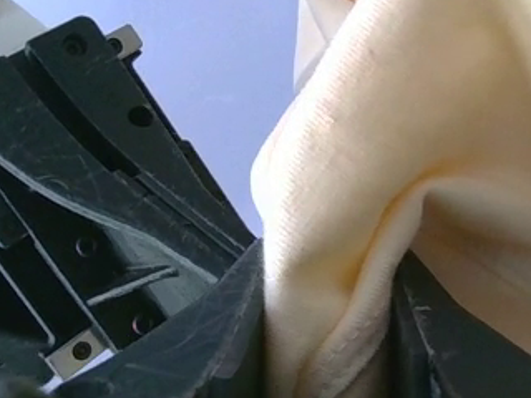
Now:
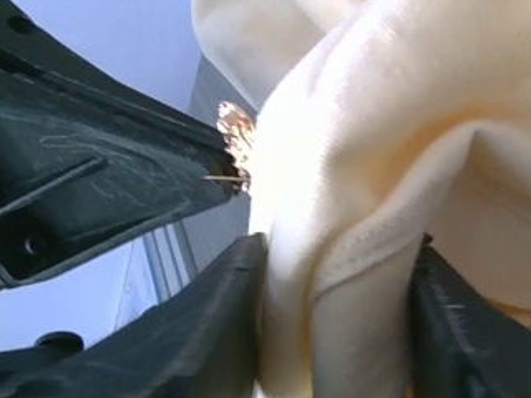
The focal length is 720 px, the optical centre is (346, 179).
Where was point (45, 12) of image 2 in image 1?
[194, 77]
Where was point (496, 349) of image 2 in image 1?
on the gripper
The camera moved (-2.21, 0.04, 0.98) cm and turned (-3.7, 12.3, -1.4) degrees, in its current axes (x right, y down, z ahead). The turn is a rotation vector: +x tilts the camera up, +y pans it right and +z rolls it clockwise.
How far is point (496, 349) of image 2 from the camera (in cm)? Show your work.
In image 1: it moves with the camera, so can't triangulate
Depth ~ 8.8 cm
